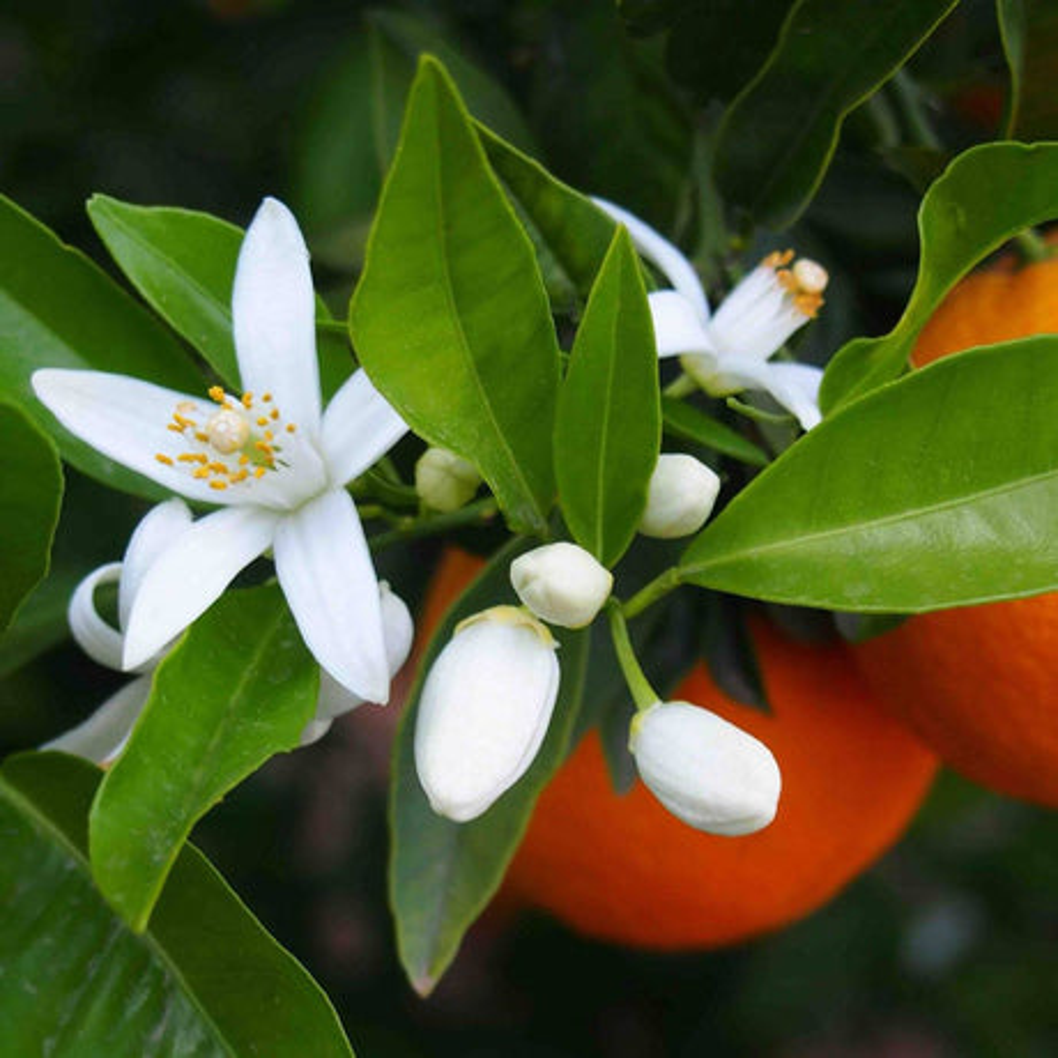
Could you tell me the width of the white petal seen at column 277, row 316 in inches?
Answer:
0.3 inches
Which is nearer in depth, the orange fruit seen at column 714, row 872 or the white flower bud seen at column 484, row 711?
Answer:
the white flower bud
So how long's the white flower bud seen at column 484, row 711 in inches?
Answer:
0.8 inches
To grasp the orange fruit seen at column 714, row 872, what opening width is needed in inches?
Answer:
2.5 inches
